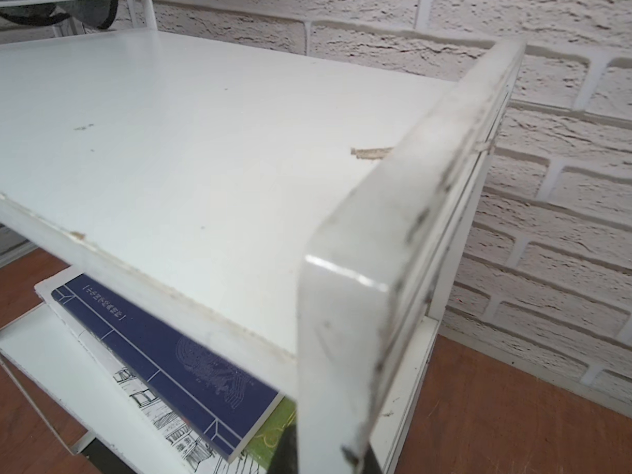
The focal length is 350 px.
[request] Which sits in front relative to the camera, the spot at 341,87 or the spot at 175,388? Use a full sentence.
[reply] Measured from the camera, the closer of the spot at 341,87 and the spot at 175,388 is the spot at 341,87.
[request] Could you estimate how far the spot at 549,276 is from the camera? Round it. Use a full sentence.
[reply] Relative to the camera, the spot at 549,276 sits at a depth of 42 cm.
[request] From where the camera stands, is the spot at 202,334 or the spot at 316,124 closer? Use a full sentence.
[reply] Of the spot at 202,334 and the spot at 316,124, the camera is closer to the spot at 202,334.
